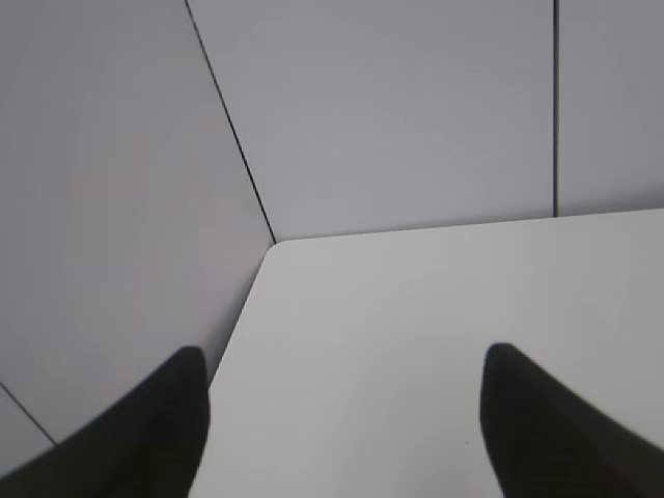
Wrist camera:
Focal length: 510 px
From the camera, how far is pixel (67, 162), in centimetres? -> Approx. 42.2cm
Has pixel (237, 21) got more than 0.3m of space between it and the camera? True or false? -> True
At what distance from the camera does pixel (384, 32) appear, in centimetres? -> Approx. 58.0cm
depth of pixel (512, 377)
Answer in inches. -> Approx. 3.9in
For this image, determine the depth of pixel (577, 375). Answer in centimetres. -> Approx. 47.0cm
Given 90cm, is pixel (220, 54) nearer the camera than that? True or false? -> True
